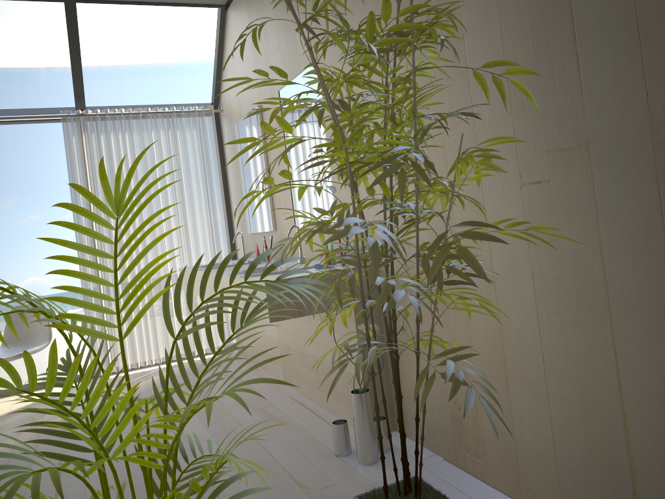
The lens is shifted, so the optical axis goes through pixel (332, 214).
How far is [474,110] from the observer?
6.20 ft

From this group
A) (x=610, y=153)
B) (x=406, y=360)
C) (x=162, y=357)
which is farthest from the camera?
(x=162, y=357)

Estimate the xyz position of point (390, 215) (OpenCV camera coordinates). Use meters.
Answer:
(0.15, 0.00, 1.48)

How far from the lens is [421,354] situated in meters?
2.36

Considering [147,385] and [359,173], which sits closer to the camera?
[359,173]

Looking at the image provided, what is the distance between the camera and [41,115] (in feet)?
14.3

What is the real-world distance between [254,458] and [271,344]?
1359 millimetres

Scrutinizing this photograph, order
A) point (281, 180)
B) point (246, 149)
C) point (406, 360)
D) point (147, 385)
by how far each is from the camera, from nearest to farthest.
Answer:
point (246, 149) → point (406, 360) → point (281, 180) → point (147, 385)

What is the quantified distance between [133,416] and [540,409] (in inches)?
48.2

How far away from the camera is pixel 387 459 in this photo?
2352 mm

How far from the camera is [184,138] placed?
4.80 meters

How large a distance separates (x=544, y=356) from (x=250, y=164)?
2.92 metres

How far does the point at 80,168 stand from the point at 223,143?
1175mm

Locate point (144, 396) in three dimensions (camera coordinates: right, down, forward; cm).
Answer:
(-124, 120, 379)

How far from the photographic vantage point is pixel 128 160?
462cm

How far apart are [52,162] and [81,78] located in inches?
415

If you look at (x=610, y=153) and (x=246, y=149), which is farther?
(x=610, y=153)

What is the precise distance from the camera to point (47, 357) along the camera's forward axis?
13531mm

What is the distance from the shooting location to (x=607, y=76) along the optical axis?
1.42m

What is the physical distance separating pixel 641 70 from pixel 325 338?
2042 millimetres

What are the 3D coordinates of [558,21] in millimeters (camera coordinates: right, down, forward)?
(603, -518, 1536)

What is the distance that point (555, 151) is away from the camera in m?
1.59

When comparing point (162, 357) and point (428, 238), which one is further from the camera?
point (162, 357)
